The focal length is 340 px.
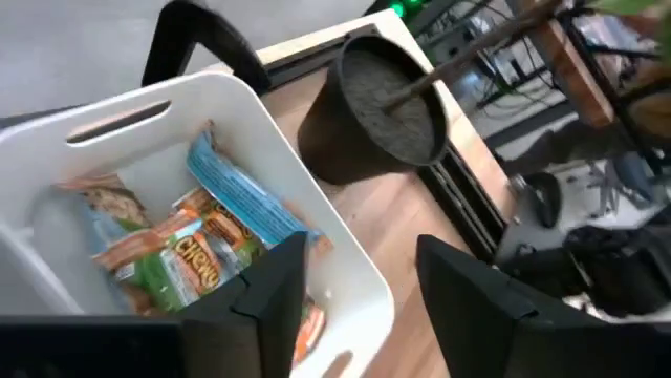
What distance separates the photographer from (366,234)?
0.344 meters

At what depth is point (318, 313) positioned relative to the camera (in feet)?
0.817

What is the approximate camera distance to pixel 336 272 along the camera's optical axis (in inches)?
9.41

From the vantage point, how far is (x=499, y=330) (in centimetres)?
6.3

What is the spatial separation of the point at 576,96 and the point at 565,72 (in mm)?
90

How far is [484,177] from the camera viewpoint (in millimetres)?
499

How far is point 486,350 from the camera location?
0.067m

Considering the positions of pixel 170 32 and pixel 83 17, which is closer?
pixel 170 32

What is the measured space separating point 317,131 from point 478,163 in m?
0.314

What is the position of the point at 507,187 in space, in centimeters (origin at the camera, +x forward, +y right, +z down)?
(53.0, 26.7, -0.8)

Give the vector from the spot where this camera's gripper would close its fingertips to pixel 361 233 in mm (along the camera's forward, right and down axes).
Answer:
(231, 13, 22)

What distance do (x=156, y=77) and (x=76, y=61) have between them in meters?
0.926

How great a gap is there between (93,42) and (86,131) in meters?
1.095

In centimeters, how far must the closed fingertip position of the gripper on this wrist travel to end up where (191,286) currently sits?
13.4

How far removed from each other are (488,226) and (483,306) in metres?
0.418

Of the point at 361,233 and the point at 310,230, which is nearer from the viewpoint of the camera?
the point at 310,230

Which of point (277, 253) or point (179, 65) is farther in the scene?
point (179, 65)

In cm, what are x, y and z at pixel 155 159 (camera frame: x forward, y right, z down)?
(23.7, -12.8, -2.3)

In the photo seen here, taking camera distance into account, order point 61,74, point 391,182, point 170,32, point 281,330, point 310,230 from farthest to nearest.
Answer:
point 61,74, point 391,182, point 170,32, point 310,230, point 281,330

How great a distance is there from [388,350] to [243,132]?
0.755 ft

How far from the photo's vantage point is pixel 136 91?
0.585 feet

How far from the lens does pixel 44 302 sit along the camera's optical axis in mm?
181

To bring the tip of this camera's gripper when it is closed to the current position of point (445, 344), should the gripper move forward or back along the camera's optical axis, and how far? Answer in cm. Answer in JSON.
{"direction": "back", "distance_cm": 2.4}

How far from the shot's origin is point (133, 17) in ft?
3.593

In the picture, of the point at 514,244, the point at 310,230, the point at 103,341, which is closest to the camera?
the point at 103,341

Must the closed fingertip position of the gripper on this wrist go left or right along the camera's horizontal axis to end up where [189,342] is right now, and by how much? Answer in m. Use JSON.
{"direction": "left", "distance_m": 0.025}

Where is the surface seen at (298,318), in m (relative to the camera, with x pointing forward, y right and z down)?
(0.091, -0.011, 0.034)
